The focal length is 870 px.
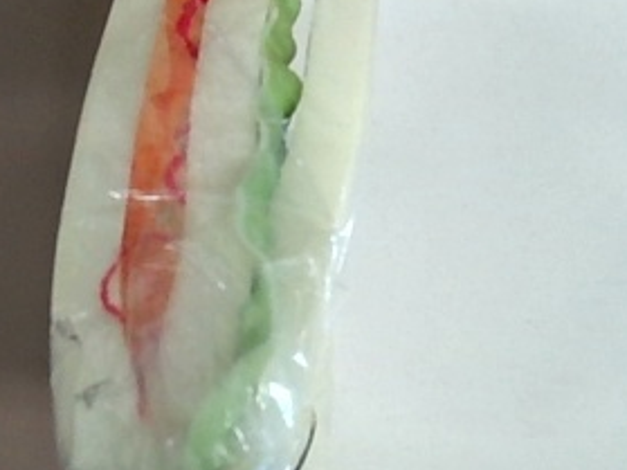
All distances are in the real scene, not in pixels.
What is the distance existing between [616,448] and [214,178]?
29.2 centimetres

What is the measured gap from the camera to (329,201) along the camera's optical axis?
14.2 cm

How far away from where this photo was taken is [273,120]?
145 mm

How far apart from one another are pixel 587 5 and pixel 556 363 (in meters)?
0.14

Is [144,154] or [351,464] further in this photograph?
[351,464]

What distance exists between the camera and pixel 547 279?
1.125ft

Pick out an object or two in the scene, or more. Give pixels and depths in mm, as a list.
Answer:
- sandwich (207, 237): 134 mm

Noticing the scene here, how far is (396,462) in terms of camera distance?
36.1cm

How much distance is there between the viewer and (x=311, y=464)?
0.35 m

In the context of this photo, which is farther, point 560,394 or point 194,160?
point 560,394

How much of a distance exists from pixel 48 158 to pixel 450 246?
5.95 inches

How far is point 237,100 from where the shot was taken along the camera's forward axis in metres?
0.14

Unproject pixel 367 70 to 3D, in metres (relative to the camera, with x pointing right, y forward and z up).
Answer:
(0.010, 0.157, 0.030)

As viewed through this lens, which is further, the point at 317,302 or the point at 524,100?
the point at 524,100

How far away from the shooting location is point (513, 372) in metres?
0.35

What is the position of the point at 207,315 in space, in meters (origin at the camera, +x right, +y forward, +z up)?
(-0.016, 0.129, -0.012)

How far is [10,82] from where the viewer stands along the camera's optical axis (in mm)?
291

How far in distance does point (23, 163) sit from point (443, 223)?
15.4 centimetres
